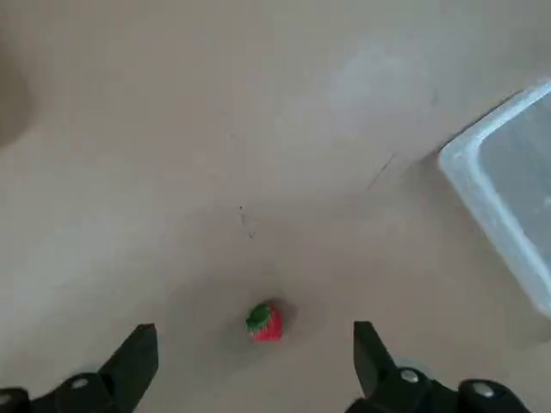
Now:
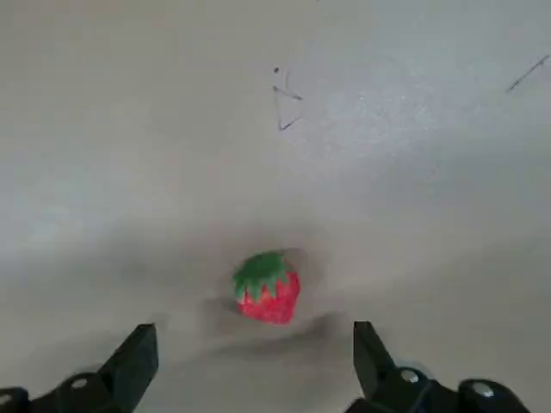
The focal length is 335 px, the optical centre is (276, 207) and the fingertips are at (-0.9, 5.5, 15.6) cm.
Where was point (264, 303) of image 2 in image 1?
[261, 333]
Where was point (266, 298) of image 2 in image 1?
[262, 331]
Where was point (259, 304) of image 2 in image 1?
[258, 334]
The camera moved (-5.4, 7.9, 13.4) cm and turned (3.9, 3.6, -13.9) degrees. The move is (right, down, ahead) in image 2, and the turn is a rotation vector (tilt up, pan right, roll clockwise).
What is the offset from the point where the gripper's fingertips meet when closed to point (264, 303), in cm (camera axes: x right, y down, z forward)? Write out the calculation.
Same point in image 1: (261, 333)
Lens distortion: small
With the camera's turn undone = (261, 333) rotated by (-3.9, -3.6, 13.9) degrees = (205, 350)
Shift in x = 205 − 264 = -59 px
Pixels from centre = 205 − 276 = -71 px
Depth = (focal length × move right − pixels from centre × move ahead) ÷ shift = (335 × (-5.4) − (-71) × 13.4) ÷ (-59) = (-1809 − (-951.4)) ÷ (-59) = -857.6 ÷ (-59) = 14.5 cm
Right of the camera = (x − centre x) × depth ÷ focal length = (264 − 276) × 14.5 ÷ 335 = -0.5 cm
Down from the camera = (y − centre y) × depth ÷ focal length = (303 − 207) × 14.5 ÷ 335 = 4.2 cm
From the fingertips = (right, down, depth) − fingertips = (-0.5, 4.2, 14.5) − (-0.9, 5.5, 15.6) = (0.4, -1.3, -1.1) cm
If I closed now, would that point be between the fingertips? maybe
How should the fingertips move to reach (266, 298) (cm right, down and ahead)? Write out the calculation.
Same point in image 1: (262, 331)
Lens distortion: small
With the camera's turn undone = (262, 331) rotated by (-3.9, -3.6, 13.9) degrees = (207, 349)
Shift in x = 207 − 266 = -59 px
Pixels from centre = 207 − 276 = -69 px
Depth = (focal length × move right − pixels from centre × move ahead) ÷ shift = (335 × (-5.4) − (-69) × 13.4) ÷ (-59) = (-1809 − (-924.6)) ÷ (-59) = -884.4 ÷ (-59) = 15.0 cm
Right of the camera = (x − centre x) × depth ÷ focal length = (266 − 276) × 15.0 ÷ 335 = -0.4 cm
Down from the camera = (y − centre y) × depth ÷ focal length = (298 − 207) × 15.0 ÷ 335 = 4.1 cm
From the fingertips = (right, down, depth) − fingertips = (-0.4, 4.1, 15.0) − (-0.9, 5.5, 15.6) = (0.5, -1.4, -0.6) cm
If I closed now, would that point be between the fingertips? maybe
